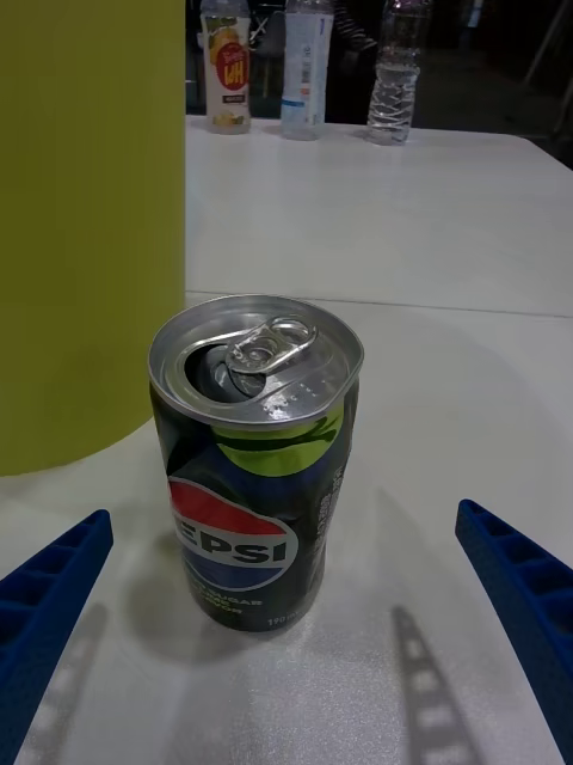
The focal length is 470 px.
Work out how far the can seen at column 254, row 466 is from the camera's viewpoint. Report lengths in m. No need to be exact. ~0.10 metres
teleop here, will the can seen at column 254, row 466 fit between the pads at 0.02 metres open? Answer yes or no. no
